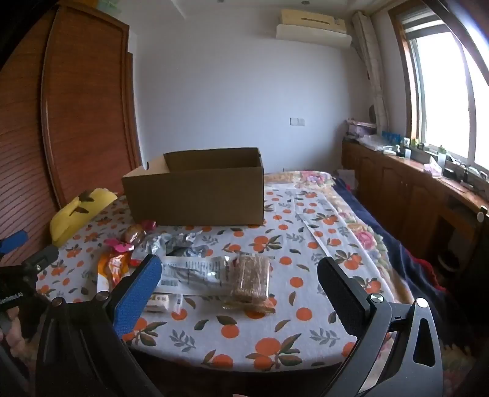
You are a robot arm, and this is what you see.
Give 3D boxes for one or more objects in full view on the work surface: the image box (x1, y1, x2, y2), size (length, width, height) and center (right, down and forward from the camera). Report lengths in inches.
1. clear plastic food package: [224, 254, 275, 313], [2.9, 2.3, 1.1], [0.3, 4.5, 9.1] in

